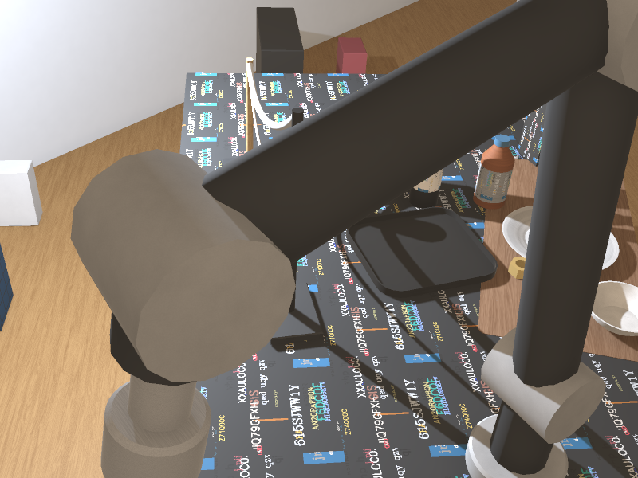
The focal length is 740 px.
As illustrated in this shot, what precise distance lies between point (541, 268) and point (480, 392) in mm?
424

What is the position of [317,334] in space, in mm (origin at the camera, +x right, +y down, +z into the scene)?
(-3, 153, 1196)

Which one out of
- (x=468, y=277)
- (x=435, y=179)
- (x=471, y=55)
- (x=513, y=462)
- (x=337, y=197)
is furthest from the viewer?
(x=435, y=179)

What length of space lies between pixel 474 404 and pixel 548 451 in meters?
0.168

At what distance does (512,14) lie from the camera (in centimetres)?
53.8

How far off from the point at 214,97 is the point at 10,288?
1157 mm

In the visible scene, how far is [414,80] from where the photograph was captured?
0.498 m

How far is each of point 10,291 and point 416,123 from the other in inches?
92.66

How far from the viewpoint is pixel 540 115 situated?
163.7 cm

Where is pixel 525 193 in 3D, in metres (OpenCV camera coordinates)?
(0.444, -0.098, 1.594)

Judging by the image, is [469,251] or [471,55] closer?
[471,55]

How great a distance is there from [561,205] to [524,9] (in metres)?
0.221

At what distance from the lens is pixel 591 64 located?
554 millimetres

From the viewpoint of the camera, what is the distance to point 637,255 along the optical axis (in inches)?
56.50

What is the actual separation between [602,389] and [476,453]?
0.640 ft

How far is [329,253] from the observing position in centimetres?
138.9

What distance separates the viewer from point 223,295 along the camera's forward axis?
1.382 ft

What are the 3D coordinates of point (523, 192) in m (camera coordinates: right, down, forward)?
(0.439, -0.100, 1.596)

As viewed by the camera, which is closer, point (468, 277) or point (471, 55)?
point (471, 55)

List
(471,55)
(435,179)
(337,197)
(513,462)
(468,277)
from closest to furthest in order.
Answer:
1. (337,197)
2. (471,55)
3. (513,462)
4. (468,277)
5. (435,179)

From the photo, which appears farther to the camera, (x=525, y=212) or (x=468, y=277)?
(x=525, y=212)

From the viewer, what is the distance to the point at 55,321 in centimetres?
248.3

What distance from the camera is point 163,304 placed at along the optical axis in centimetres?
40.0
